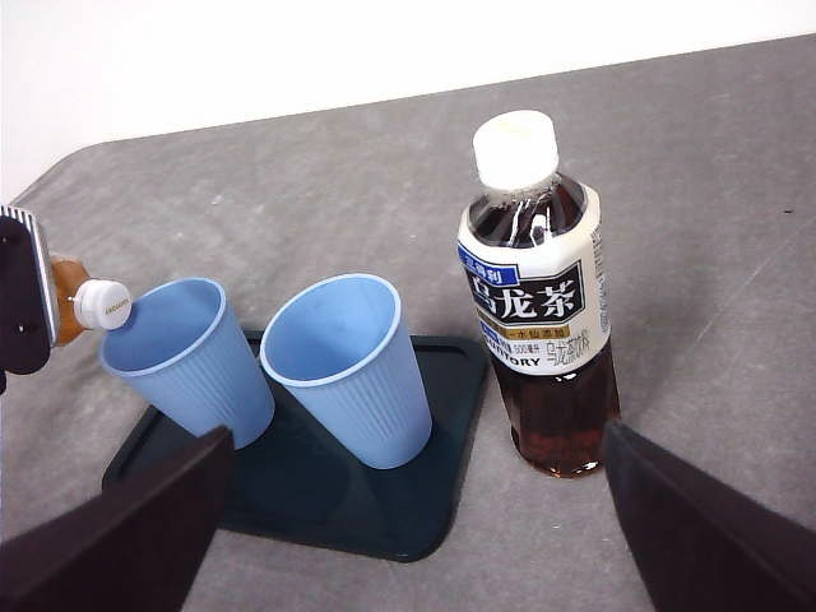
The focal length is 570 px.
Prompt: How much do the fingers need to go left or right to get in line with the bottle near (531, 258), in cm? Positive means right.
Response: 4.3

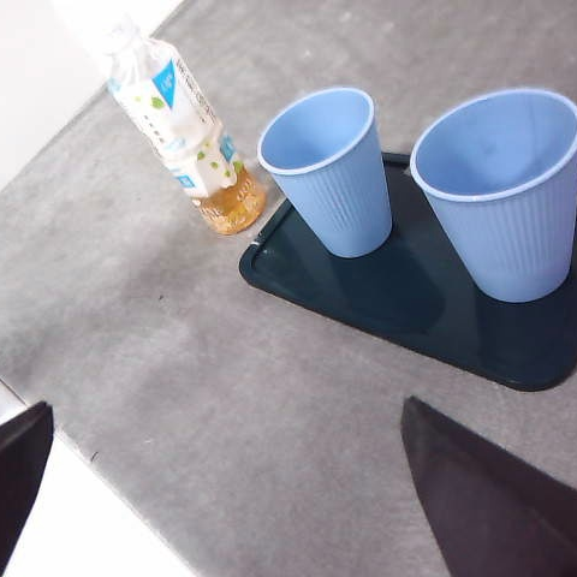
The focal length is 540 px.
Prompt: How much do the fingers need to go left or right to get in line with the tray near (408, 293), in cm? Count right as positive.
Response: 12.7

